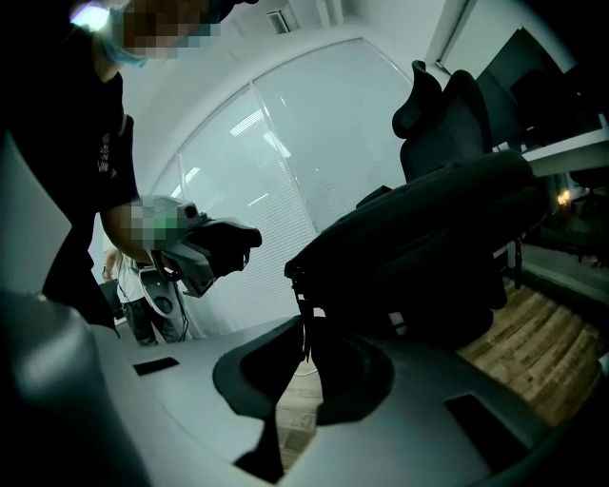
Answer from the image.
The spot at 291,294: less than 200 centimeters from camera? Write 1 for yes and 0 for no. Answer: 1
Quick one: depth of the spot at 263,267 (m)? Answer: approximately 1.129 meters
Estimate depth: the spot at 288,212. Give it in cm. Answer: approximately 101.7 centimeters
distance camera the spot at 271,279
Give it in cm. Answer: approximately 112.2 centimeters
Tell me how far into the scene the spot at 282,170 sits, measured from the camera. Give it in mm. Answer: approximately 989 millimeters
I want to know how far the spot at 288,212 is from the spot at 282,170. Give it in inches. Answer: approximately 12.7 inches
